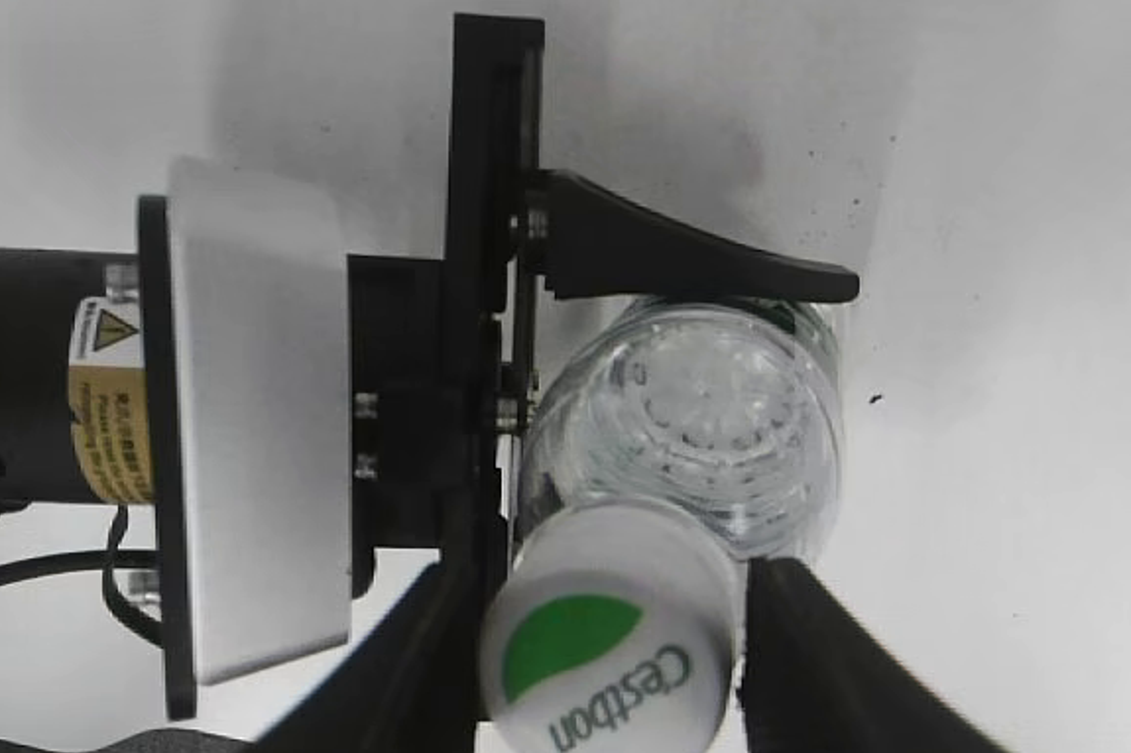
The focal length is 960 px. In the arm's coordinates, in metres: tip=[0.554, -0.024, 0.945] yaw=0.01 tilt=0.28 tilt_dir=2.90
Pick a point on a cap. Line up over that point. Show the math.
Cap: at (610, 673)
Spot straight below the gripper: (615, 632)
Offset right in the image ≈ 0.002 m
Offset up in the image ≈ 0.000 m
Image right, in the arm's axes = (cos(yaw), sin(yaw)) = (cos(0.01), sin(0.01)) = (1.000, 0.010)
Image up, in the arm's axes = (-sin(yaw), cos(yaw)) = (-0.010, 1.000)
Move = offset right · image right + offset up · image up = 0.002 · (1.000, 0.010) + 0.000 · (-0.010, 1.000) = (0.002, 0.000) m
Target = tip + move = (0.554, -0.024) + (0.002, 0.000) = (0.556, -0.024) m
Length of the move = √(0.002² + 0.000²) = 0.002 m
Lined up before the move (within 0.02 m)? 0.002 < 0.02, so yes
